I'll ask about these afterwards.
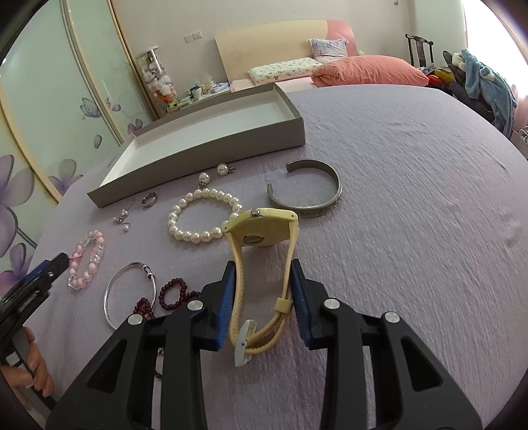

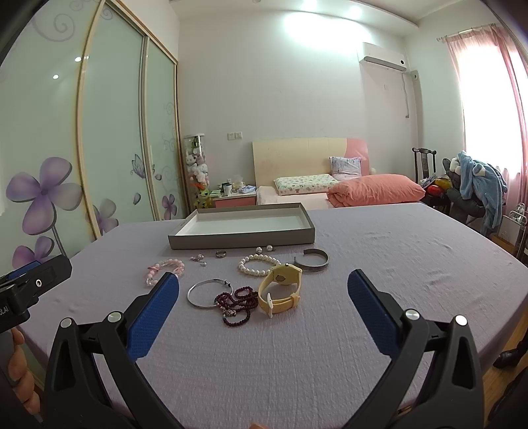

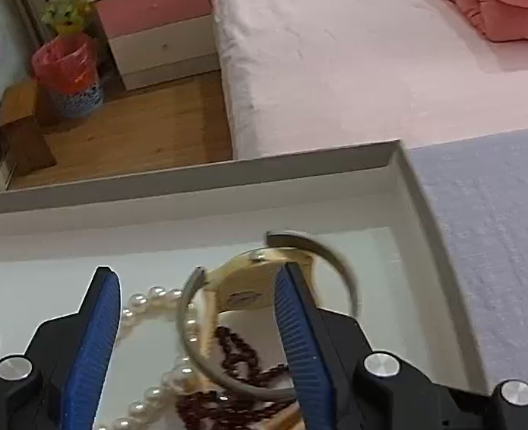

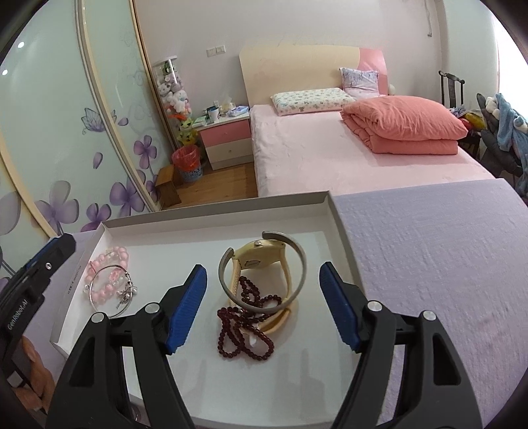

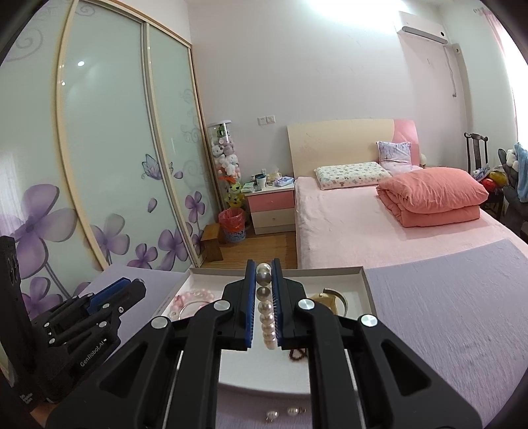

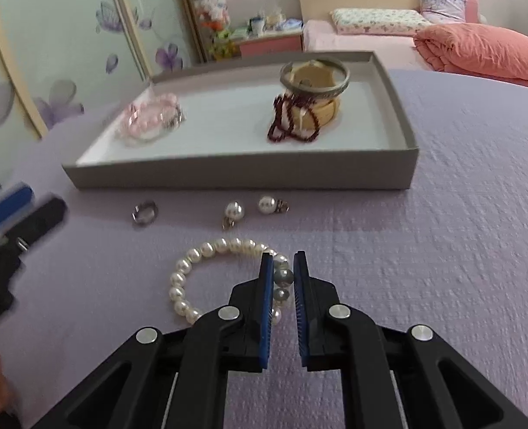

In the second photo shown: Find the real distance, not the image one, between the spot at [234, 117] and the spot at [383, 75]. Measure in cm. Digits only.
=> 223.0
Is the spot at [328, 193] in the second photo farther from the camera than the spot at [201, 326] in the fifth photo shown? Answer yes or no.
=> Yes.
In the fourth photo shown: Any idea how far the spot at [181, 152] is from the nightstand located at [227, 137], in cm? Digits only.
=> 45.8
